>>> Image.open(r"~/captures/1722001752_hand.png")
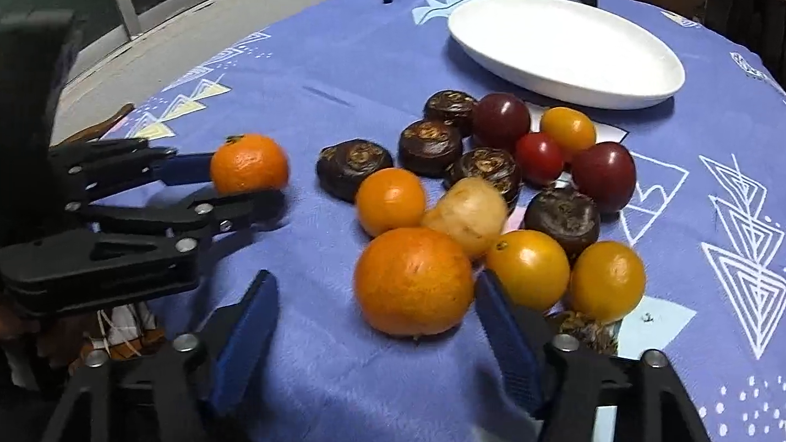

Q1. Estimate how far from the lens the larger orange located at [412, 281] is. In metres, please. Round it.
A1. It's 0.11 meters away.

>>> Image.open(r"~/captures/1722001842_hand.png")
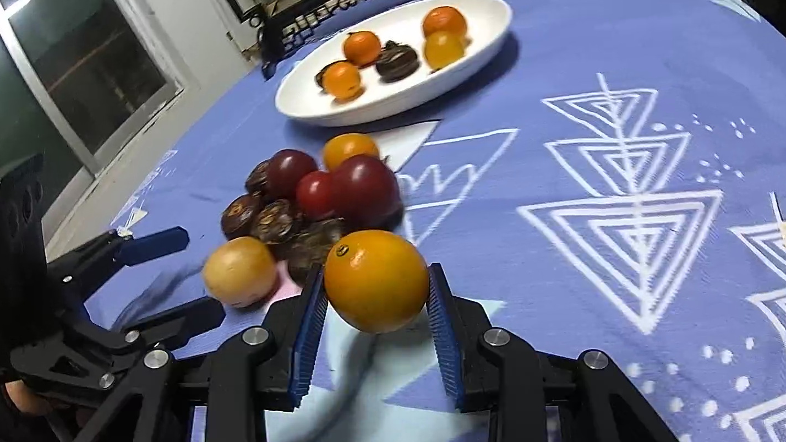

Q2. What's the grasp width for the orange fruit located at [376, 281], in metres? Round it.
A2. Somewhere near 0.04 meters.

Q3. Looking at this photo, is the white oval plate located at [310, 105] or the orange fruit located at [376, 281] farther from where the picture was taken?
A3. Looks like the white oval plate.

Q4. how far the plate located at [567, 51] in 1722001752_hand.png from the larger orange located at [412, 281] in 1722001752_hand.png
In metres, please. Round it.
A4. It comes to 0.33 meters.

